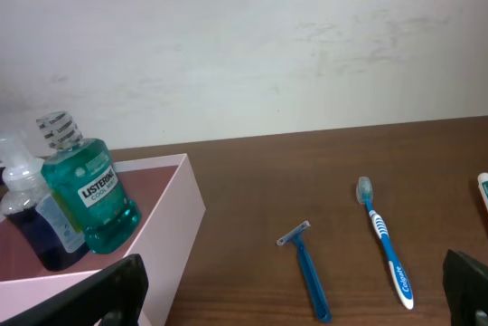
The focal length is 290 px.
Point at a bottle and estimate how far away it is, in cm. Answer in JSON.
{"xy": [79, 175], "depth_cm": 32.4}
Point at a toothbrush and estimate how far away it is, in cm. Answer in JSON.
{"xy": [364, 191], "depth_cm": 38.5}
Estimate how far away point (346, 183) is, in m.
0.440
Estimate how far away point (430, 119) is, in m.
0.604
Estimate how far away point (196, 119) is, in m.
0.644
